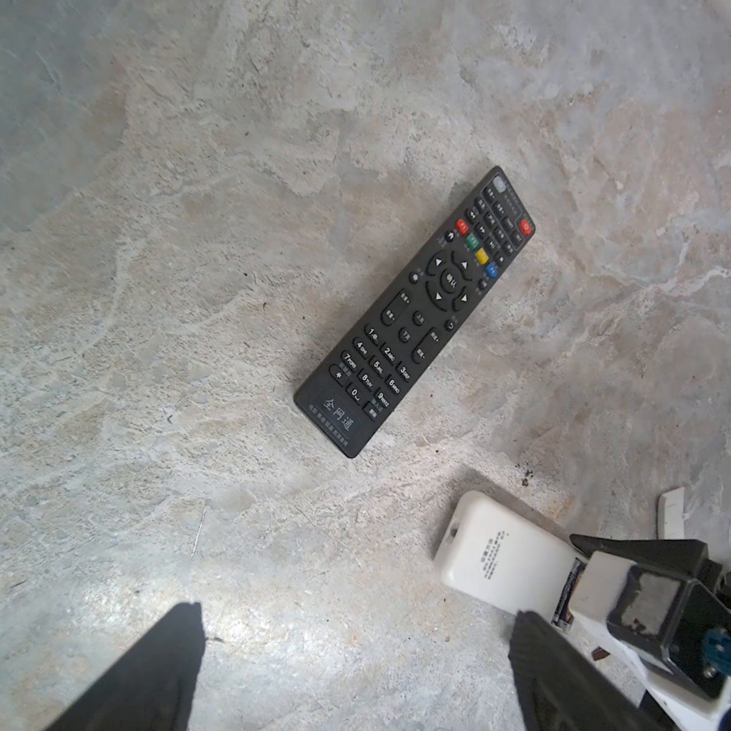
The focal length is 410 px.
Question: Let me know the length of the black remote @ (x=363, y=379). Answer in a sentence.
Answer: The longest visible dimension of the black remote @ (x=363, y=379) is 173 millimeters.

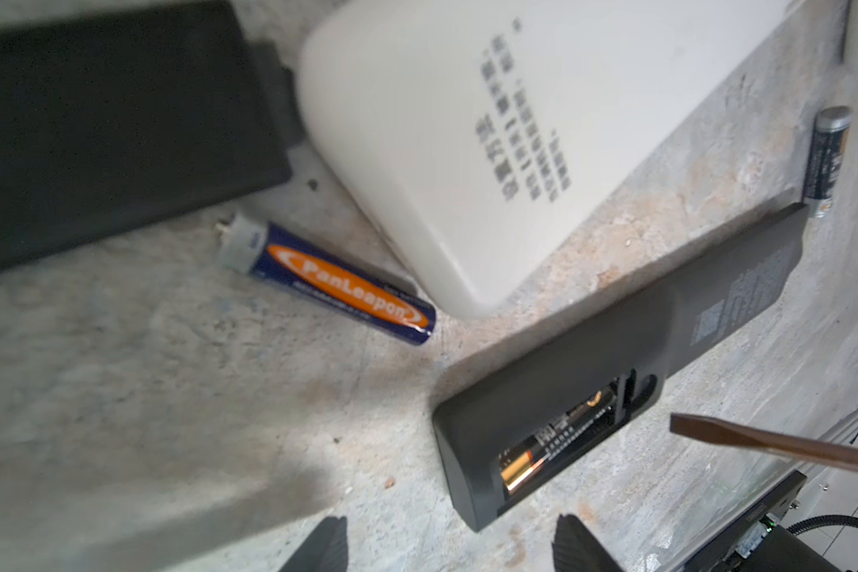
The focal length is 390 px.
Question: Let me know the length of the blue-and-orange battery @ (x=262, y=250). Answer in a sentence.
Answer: The longest visible dimension of the blue-and-orange battery @ (x=262, y=250) is 42 millimeters.

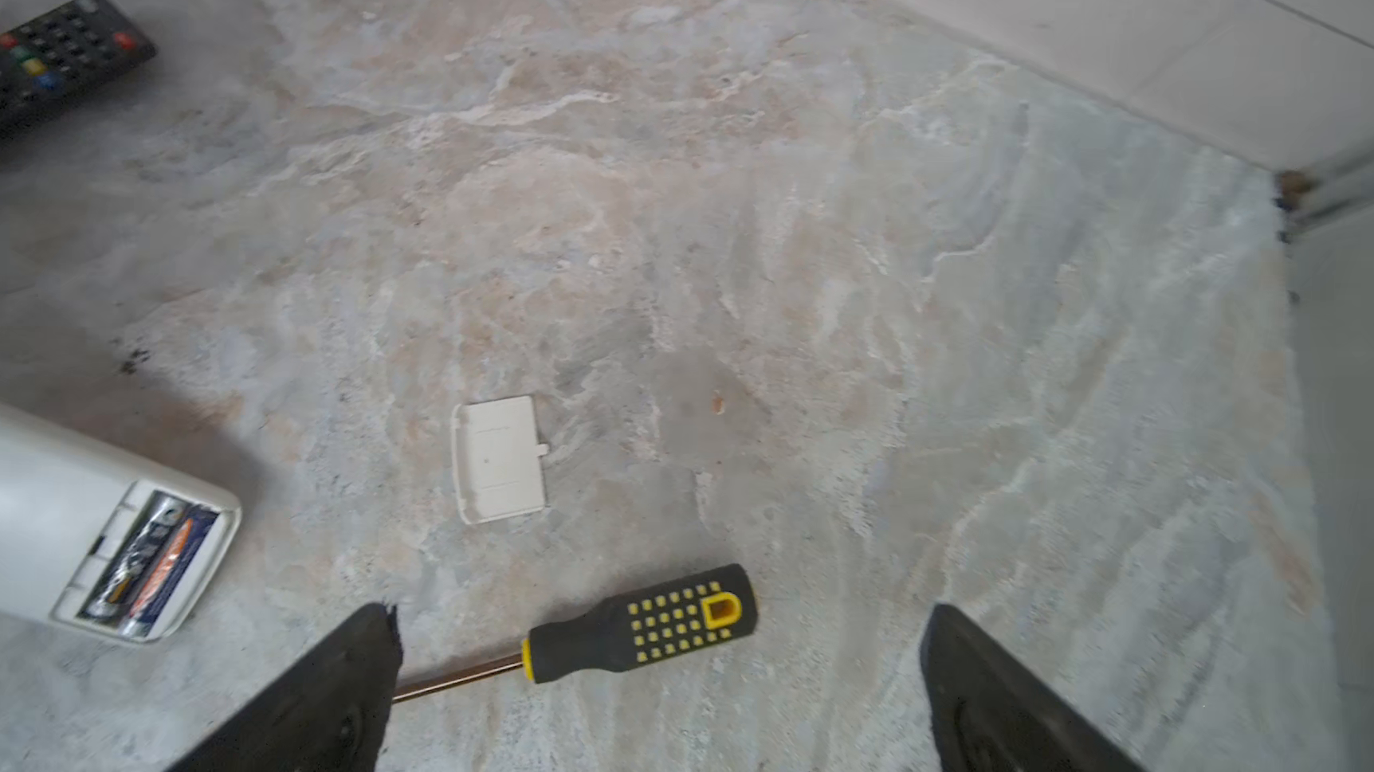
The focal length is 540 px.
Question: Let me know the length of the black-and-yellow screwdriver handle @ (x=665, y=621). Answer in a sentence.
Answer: The longest visible dimension of the black-and-yellow screwdriver handle @ (x=665, y=621) is 93 millimeters.

